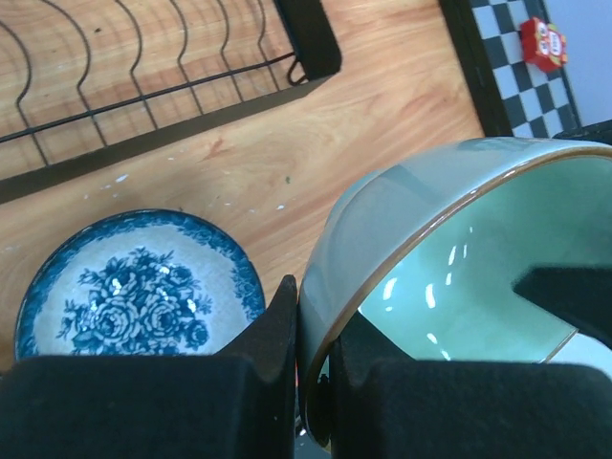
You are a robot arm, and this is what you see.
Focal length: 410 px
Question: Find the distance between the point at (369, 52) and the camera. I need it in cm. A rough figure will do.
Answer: about 42 cm

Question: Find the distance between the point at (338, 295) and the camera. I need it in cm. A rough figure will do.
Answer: about 9 cm

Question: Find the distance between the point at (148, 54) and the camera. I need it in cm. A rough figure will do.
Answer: about 31 cm

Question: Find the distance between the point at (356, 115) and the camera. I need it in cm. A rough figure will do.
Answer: about 41 cm

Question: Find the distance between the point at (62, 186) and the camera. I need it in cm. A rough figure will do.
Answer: about 28 cm

